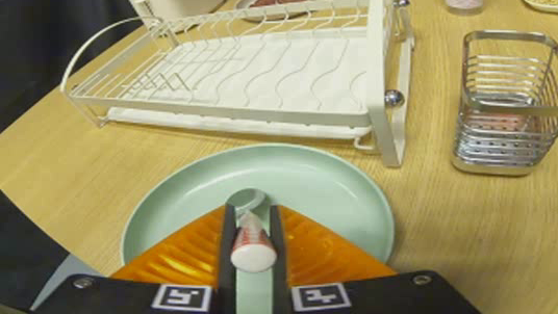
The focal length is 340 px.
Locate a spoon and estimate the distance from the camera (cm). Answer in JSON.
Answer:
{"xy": [252, 247], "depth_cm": 10.5}

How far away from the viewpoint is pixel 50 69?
92.2cm

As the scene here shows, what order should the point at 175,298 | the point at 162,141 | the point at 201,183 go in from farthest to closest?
1. the point at 162,141
2. the point at 201,183
3. the point at 175,298

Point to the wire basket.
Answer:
(512, 100)

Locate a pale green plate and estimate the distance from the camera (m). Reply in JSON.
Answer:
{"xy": [332, 190], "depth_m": 0.272}

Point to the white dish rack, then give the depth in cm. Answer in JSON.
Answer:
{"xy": [254, 71], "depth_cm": 44.3}

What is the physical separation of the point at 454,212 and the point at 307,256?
0.611 ft

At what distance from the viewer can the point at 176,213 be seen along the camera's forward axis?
0.298m

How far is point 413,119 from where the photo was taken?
12.42 inches

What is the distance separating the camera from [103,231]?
1.050 feet

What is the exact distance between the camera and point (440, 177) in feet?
0.869

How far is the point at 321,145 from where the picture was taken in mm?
324

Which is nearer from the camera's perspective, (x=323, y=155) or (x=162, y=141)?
(x=323, y=155)

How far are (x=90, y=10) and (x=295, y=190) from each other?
1.071m

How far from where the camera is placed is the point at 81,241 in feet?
1.028

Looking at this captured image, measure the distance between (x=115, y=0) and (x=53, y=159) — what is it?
798 millimetres

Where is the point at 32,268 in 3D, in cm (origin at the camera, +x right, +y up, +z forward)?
(-91.9, -56.6, 101.6)

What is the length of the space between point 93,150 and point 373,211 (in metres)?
0.388

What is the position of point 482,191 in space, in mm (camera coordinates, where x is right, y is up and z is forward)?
(162, -40, 238)

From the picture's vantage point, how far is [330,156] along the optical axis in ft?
0.901

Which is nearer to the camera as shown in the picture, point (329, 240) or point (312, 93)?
point (329, 240)
